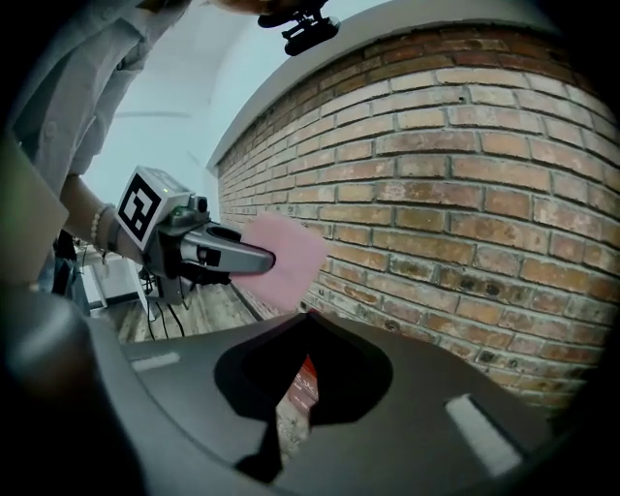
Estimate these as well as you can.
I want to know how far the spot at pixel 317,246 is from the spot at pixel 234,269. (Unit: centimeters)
10 centimeters.
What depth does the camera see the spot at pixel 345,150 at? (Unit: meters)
0.38 meters.
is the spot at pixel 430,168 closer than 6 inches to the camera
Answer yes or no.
No.
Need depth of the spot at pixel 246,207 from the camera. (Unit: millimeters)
922 millimeters.
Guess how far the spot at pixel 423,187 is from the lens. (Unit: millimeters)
262 millimeters.
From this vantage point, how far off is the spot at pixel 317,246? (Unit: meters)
0.17 meters.
